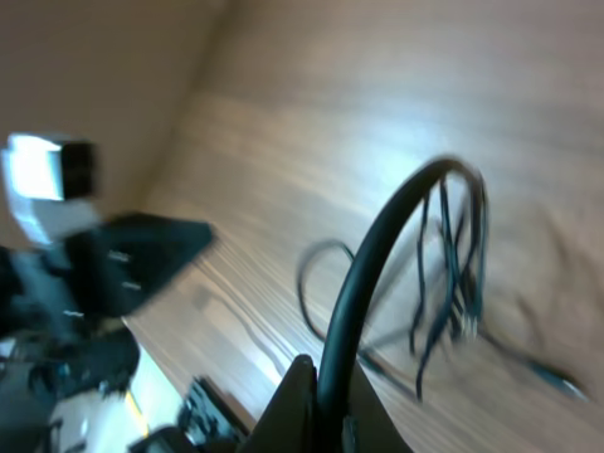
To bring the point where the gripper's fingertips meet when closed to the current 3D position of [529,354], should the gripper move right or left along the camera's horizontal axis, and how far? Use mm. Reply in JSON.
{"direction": "right", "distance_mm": 220}

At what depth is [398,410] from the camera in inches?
18.19

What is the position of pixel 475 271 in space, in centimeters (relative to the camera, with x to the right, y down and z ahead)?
(19.2, 4.9, 43.9)

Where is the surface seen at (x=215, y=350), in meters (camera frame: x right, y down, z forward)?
(-0.140, 0.204, 0.680)

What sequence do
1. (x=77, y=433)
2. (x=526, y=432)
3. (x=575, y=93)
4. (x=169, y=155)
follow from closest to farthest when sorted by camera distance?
(x=526, y=432)
(x=575, y=93)
(x=169, y=155)
(x=77, y=433)

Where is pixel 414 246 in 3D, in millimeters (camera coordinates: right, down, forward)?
(139, 24, 491)

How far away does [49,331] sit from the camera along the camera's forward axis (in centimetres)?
26.8

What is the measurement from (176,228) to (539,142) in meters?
0.381

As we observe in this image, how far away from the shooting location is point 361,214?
21.66 inches

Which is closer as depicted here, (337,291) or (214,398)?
(337,291)

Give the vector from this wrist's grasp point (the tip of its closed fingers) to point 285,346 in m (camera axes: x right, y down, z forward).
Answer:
(-0.029, 0.138, 0.494)

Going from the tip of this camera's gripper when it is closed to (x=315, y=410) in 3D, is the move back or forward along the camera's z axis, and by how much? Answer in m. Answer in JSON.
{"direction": "back", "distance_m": 0.021}

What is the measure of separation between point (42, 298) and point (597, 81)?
0.523 metres

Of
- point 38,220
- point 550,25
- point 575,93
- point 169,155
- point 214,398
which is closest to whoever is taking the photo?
point 38,220

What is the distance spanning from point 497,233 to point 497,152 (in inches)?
3.69

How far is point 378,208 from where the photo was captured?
1.757 ft

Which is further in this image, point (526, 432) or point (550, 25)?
point (550, 25)

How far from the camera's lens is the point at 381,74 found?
22.75 inches

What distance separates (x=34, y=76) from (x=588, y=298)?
871 mm

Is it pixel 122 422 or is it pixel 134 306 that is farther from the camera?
pixel 122 422

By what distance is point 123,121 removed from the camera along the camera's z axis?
0.843 m

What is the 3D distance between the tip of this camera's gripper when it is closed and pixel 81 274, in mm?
236

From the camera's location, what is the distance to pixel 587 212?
1.252ft

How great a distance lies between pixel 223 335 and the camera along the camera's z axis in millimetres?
674

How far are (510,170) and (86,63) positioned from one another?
0.739 meters

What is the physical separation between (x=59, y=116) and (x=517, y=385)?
836 millimetres

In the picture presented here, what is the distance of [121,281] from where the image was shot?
0.906 feet
